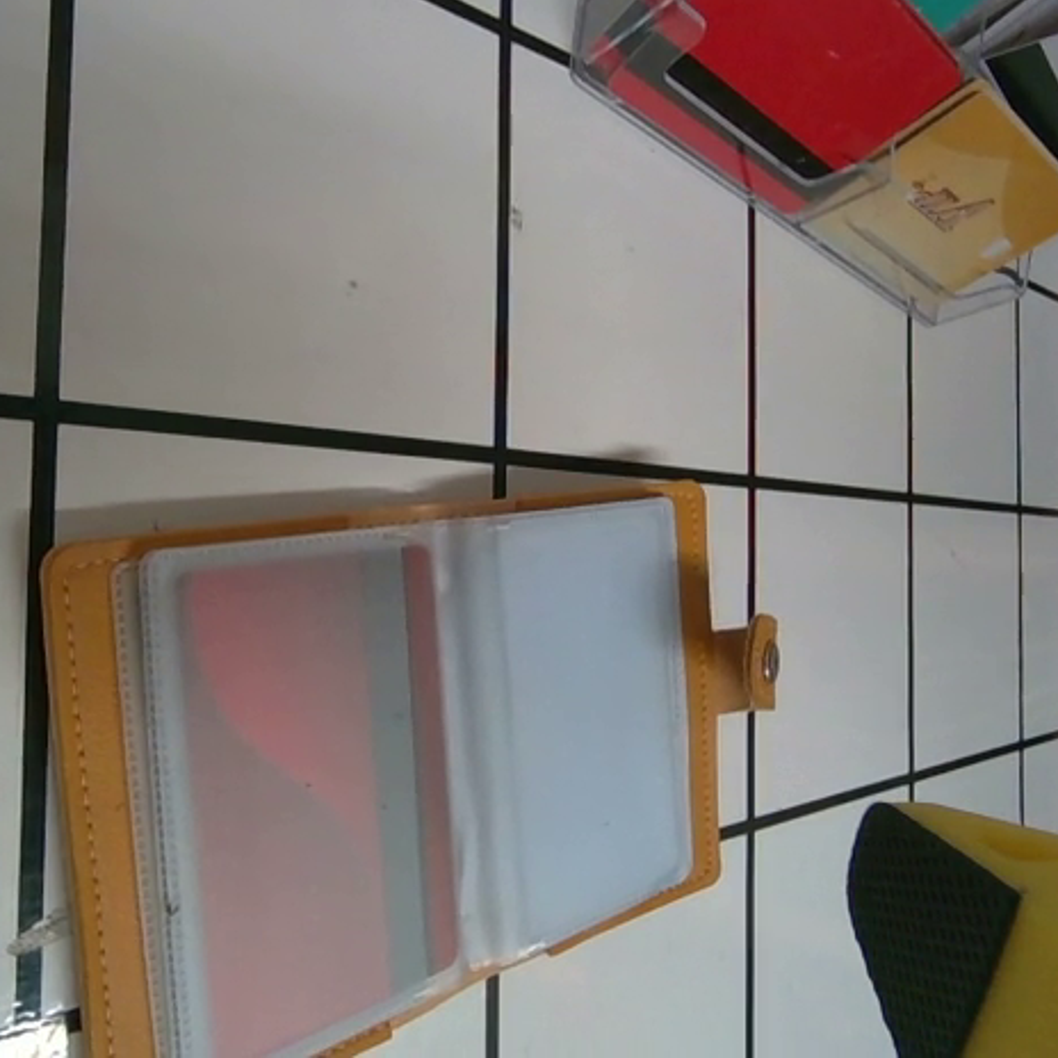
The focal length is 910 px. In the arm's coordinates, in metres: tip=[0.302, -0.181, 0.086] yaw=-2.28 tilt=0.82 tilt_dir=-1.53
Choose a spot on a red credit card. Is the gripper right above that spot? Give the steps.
Red credit card: pixel (295, 785)
Where the gripper would land: (161, 746)
Error right in the picture ≈ 0.025 m
Error up in the picture ≈ -0.010 m
Picture right, in the arm's axes = (cos(yaw), sin(yaw)) = (cos(-2.28), sin(-2.28)) = (-0.651, -0.759)
Picture up, in the arm's axes = (-sin(yaw), cos(yaw)) = (0.759, -0.651)
Move = error right × picture right + error up × picture up = 0.025 × (-0.651, -0.759) + (-0.010) × (0.759, -0.651) = (-0.024, -0.012) m
Target = tip + move = (0.302, -0.181) + (-0.024, -0.012) = (0.278, -0.193) m
Length of the move = √((-0.024)² + (-0.012)²) = 0.027 m
Lined up (within 0.02 m)? 0.027 ≥ 0.02, so no
